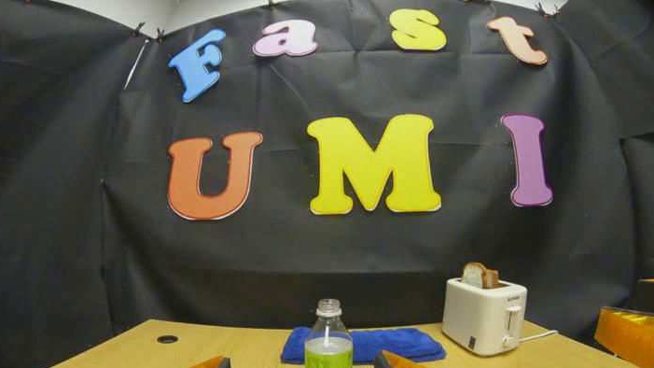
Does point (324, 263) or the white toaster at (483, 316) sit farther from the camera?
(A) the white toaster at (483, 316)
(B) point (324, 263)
B
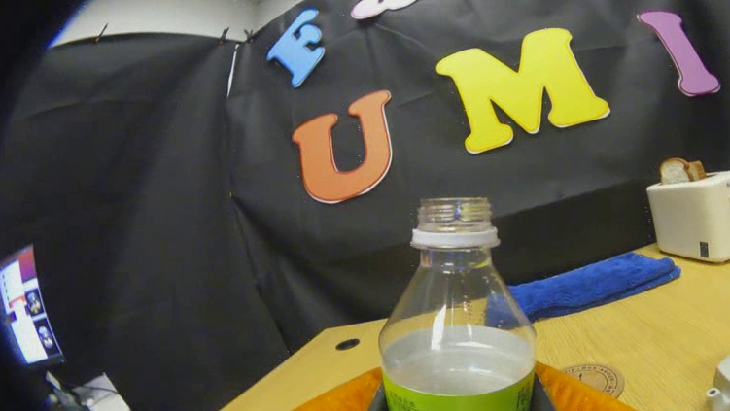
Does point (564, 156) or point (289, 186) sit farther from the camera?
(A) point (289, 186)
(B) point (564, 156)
A
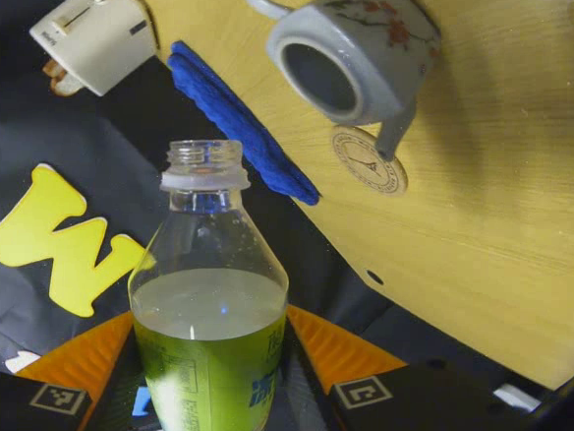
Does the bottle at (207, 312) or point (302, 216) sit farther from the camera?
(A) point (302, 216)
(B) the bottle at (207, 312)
A
